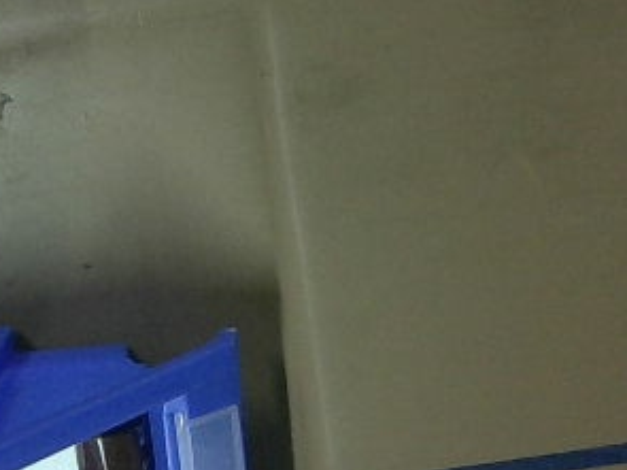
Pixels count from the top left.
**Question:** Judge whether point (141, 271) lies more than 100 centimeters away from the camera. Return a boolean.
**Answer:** False

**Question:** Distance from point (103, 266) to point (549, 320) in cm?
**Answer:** Roughly 19.5 centimeters in a straight line.

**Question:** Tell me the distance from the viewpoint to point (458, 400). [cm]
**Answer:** About 45.2 centimeters from the camera.

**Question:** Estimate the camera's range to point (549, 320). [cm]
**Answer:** About 44.7 centimeters from the camera.

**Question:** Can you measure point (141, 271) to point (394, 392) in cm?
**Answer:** Best guess: 12.4 centimeters.

